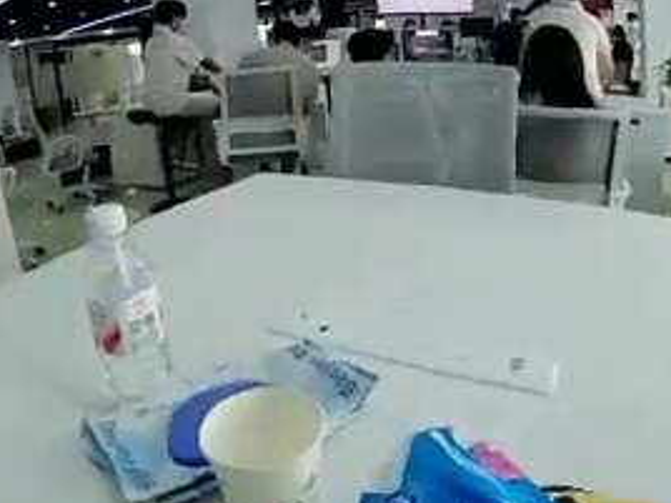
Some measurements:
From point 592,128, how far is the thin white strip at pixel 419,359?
137 cm
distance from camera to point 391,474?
36 cm
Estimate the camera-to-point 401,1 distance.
313 cm
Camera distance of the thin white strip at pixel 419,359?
51 cm
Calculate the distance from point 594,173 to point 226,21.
498 cm
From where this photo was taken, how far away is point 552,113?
151 cm
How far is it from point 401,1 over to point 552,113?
202 cm
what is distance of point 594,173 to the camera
160 cm
